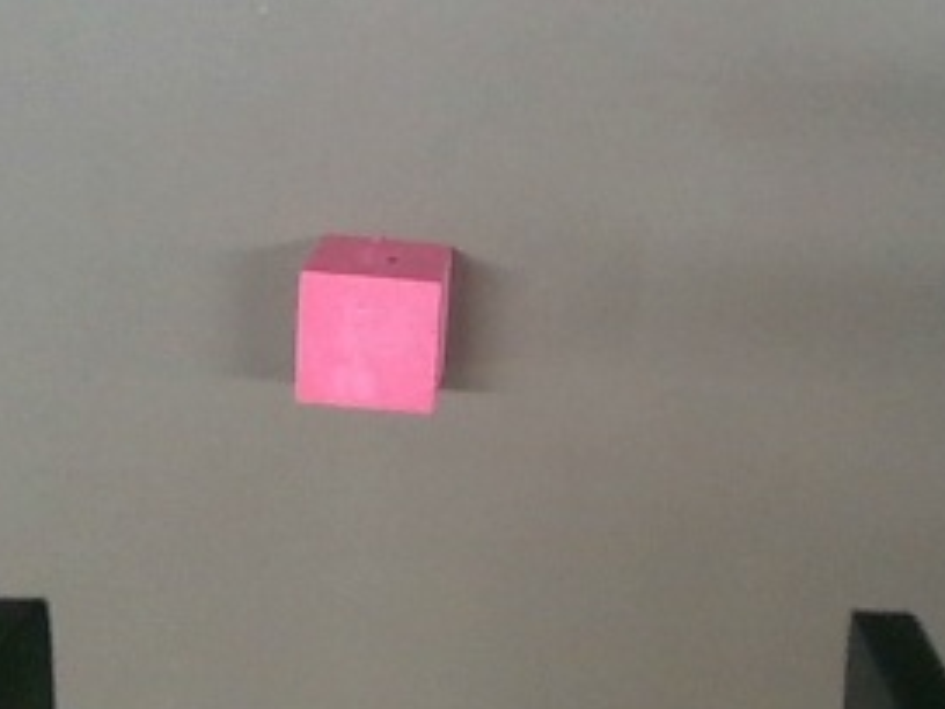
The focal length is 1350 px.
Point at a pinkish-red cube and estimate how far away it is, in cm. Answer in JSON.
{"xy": [373, 293], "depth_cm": 57.0}
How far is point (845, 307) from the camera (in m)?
0.628
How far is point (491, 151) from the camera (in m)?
0.616
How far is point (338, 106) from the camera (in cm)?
61.2
